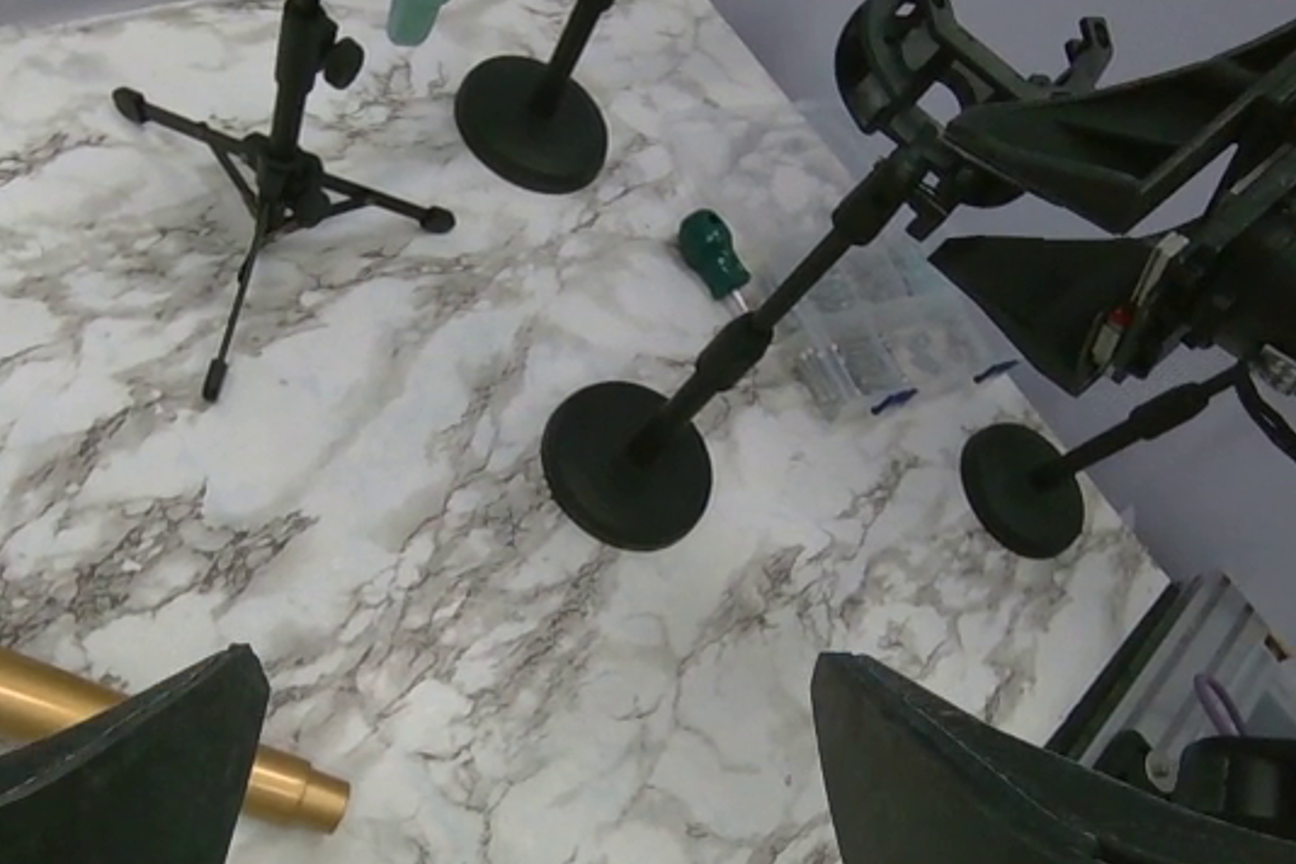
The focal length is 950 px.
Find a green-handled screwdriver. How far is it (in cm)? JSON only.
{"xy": [709, 256], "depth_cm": 65.5}
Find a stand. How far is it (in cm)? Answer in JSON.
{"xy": [290, 197], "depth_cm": 49.1}
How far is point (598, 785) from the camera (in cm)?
50.2
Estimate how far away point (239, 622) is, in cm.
45.9
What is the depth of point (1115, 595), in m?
0.728
